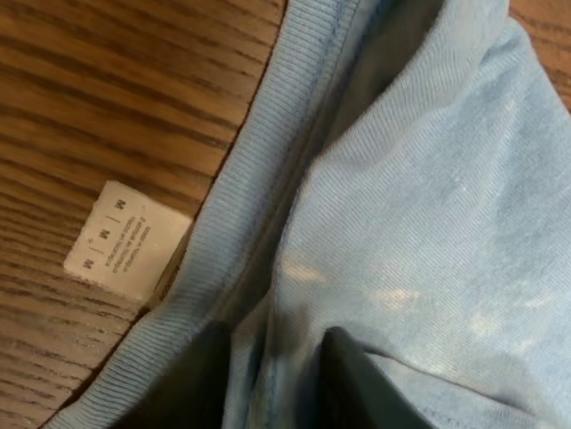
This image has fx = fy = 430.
Q: In this picture, how far from the camera is the small tag @ <133, 231>?
A: 111 mm
Q: Verify: width of the small tag @ <133, 231> > 54 mm? Write 1 for yes and 0 for no.
A: 0
Q: please estimate depth for the cloth @ <426, 220>
A: 111 mm
